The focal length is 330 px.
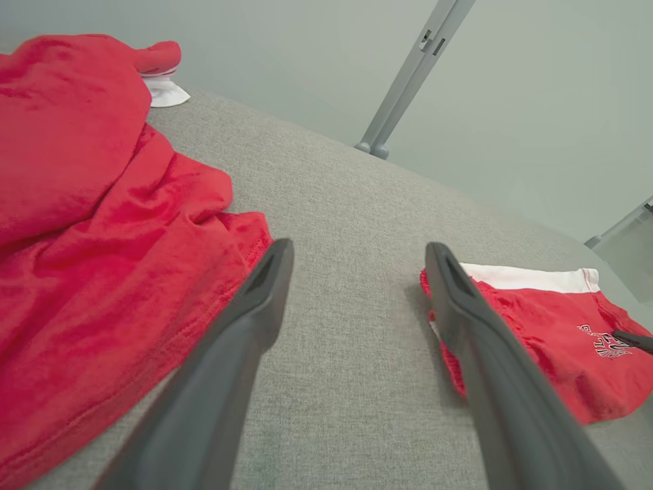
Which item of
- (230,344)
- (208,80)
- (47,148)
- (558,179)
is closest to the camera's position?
(230,344)

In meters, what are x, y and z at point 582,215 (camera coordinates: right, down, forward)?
(0.804, -0.092, 0.972)

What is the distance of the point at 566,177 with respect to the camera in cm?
85.6

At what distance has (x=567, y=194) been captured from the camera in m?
0.903

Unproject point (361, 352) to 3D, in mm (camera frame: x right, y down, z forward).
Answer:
(23, 70, 215)

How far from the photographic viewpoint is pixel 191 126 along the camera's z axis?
0.297 m

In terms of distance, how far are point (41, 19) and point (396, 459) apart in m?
0.765

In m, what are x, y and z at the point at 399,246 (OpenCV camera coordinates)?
(0.067, 0.002, 0.300)

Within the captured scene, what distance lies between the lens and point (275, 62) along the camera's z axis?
595 mm

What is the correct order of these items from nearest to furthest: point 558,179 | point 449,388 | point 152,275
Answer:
1. point 152,275
2. point 449,388
3. point 558,179

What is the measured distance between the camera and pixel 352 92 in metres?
0.644

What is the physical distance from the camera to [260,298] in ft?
0.261

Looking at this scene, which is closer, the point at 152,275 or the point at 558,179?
the point at 152,275

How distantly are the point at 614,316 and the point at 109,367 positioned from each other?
47.2 cm

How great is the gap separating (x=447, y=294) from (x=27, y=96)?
0.266 m

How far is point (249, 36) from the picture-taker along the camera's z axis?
1.845ft

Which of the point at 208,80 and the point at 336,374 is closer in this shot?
the point at 336,374

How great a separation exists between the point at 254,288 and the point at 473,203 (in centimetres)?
45.3

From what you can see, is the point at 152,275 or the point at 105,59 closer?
the point at 152,275

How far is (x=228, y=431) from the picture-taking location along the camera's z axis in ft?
0.209

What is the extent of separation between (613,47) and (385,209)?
704mm

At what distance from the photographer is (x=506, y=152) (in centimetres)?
78.7

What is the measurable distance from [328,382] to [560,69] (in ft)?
2.622
